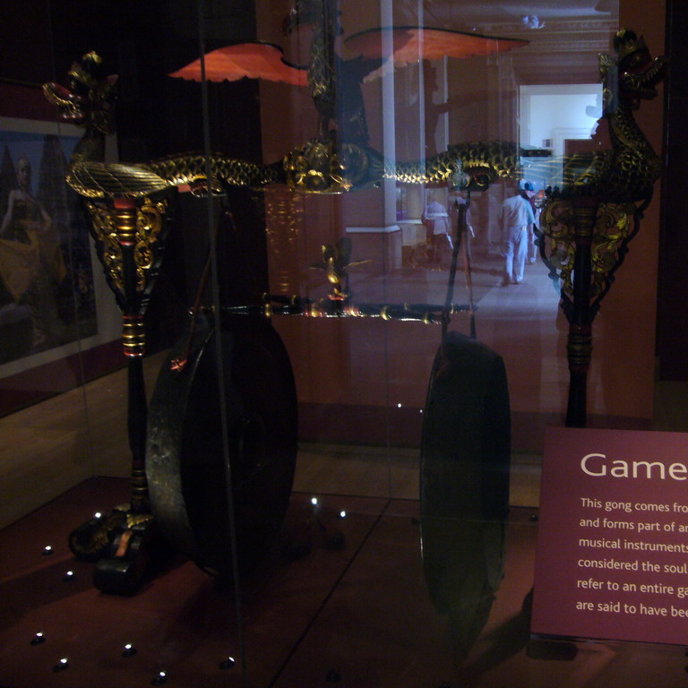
Which one is farther, camera-wise: the surface at [382, 398] or the round gong disc @ [464, 484]?

the surface at [382, 398]

Depth reading at the carved serpent body?

approximately 9.2 feet

Compute the depth of the surface at [141, 103] in camera coordinates.

approximately 9.8 feet

How far is the large bronze gong @ [209, 445] from me, looking through this camera?

approximately 9.8 feet

